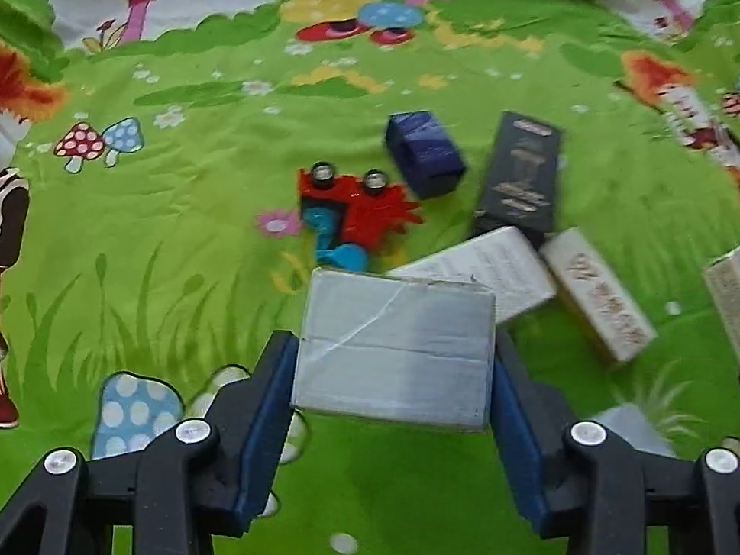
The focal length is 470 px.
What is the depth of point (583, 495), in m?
0.062
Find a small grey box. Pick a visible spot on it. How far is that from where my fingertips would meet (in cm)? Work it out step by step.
Where the fingertips would meet: pixel (386, 342), depth: about 13.1 cm
Small grey box: pixel (389, 350), depth: about 9.9 cm
Ahead = object depth - fingertip depth = 9.9 - 13.1 = -3.2 cm
Right of the fingertips: about 0.1 cm
Down from the fingertips: about -0.6 cm
Straight-line distance = sqrt(ahead^2 + right^2 + down^2) = sqrt((-3.2)^2 + 0.1^2 + (-0.6)^2) = 3.3 cm
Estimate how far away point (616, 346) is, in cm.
21.5
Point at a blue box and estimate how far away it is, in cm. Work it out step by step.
Location: (423, 150)
Edges: (404, 113), (446, 193)
Size in pixels = sqrt((446 - 404)^2 + (193 - 113)^2) = 90 px
Actual size: about 5.3 cm
Distance from the camera = focal length * actual size / size in pixels = 470 * 5.3 / 90 = 27.7 cm
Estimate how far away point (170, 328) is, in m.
0.205
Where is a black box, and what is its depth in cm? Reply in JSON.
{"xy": [520, 178], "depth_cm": 23.7}
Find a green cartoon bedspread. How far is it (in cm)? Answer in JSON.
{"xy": [53, 237], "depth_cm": 21.9}
